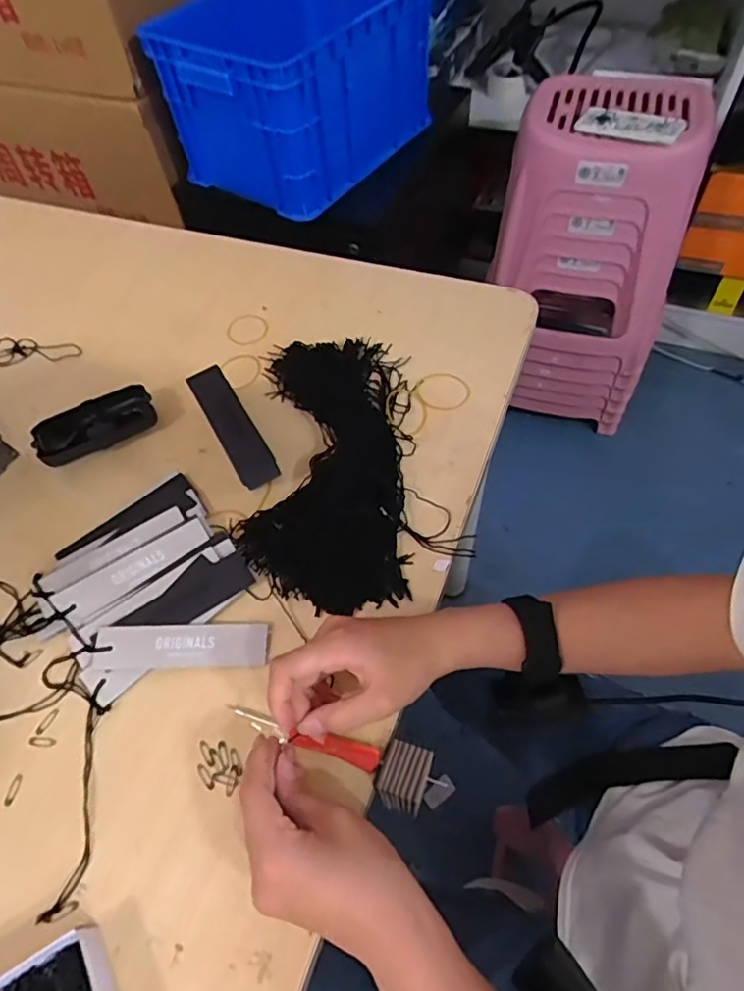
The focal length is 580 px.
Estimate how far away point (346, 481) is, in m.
0.50
